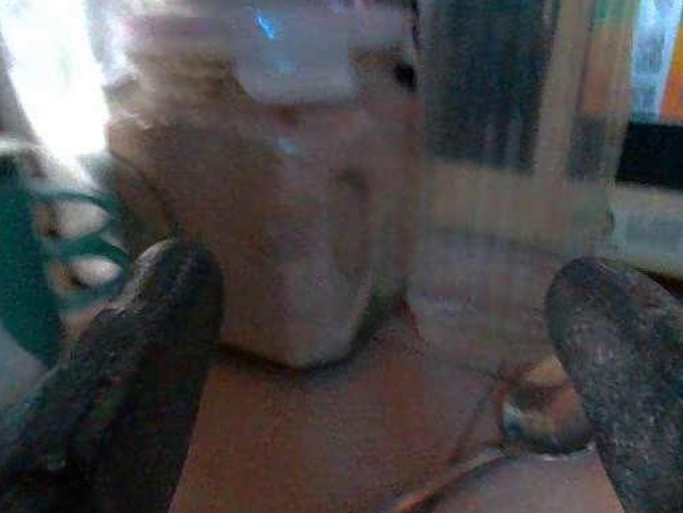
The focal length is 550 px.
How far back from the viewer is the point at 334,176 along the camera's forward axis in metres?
0.197

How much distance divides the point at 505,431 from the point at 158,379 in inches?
6.73

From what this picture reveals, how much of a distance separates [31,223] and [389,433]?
0.160 meters

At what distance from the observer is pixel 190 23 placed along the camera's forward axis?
18.9cm

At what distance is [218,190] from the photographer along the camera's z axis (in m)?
0.208

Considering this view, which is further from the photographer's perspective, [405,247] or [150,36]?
[405,247]

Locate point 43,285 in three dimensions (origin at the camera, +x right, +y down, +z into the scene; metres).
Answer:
(-0.118, 0.012, 0.216)

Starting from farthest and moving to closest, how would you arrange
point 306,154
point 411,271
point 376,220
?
point 411,271
point 376,220
point 306,154

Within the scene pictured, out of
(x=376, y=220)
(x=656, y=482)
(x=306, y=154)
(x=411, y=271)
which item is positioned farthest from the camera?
(x=411, y=271)

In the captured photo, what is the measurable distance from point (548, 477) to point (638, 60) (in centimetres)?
18.1

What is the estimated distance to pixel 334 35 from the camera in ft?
0.626

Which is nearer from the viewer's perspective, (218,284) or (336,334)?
(218,284)

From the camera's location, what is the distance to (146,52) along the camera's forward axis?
203 mm

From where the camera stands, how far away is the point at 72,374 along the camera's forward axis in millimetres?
65

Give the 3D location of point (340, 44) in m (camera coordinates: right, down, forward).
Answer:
(0.000, -0.075, 0.192)

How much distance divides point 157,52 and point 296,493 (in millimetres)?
166

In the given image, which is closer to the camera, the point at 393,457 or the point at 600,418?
the point at 600,418

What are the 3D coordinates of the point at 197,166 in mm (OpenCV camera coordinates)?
(-55, -34, 207)

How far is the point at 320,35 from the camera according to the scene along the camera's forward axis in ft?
0.619

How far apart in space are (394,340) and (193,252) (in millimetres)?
179

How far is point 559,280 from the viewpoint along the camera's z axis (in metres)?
0.099

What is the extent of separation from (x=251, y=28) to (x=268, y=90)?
0.070 feet

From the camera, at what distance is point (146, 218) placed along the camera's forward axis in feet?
0.767
